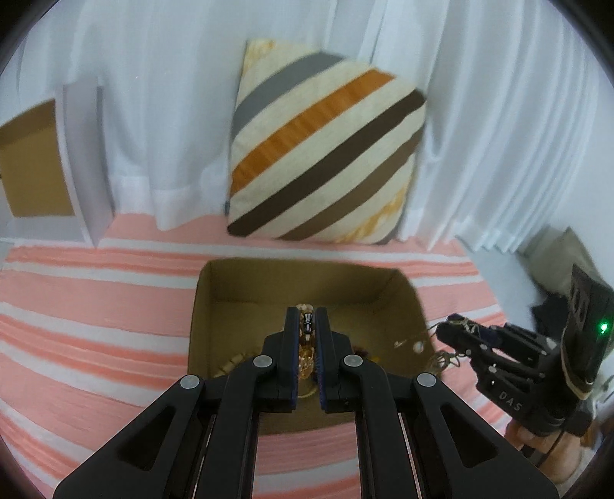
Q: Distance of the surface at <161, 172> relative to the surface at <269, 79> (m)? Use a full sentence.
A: The distance of the surface at <269, 79> from the surface at <161, 172> is about 0.240 m.
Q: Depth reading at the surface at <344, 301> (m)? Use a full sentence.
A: Looking through the camera, the surface at <344, 301> is about 0.377 m away.
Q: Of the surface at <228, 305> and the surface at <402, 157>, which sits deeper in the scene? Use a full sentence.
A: Ranking the surface at <228, 305> and the surface at <402, 157> by depth, the farther comes out as the surface at <402, 157>.
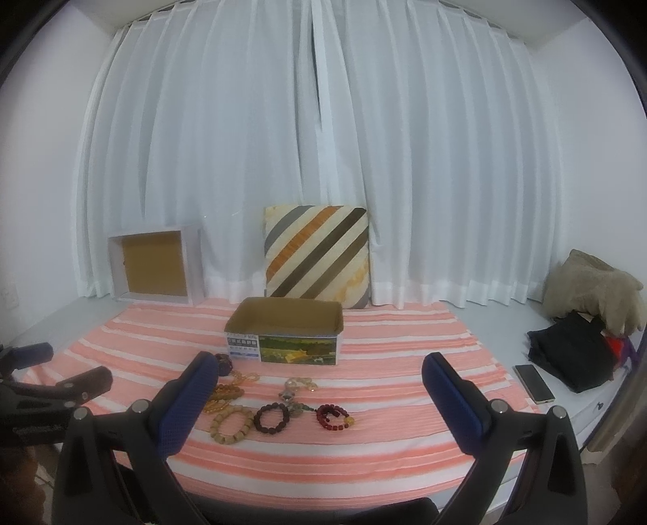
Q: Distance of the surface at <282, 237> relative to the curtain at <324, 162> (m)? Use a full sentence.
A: The distance of the curtain at <324, 162> from the surface at <282, 237> is about 0.329 m.
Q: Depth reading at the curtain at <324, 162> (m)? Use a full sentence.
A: Looking through the camera, the curtain at <324, 162> is about 0.862 m away.
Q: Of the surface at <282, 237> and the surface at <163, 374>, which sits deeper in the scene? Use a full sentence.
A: Ranking the surface at <282, 237> and the surface at <163, 374> by depth, the farther comes out as the surface at <282, 237>.
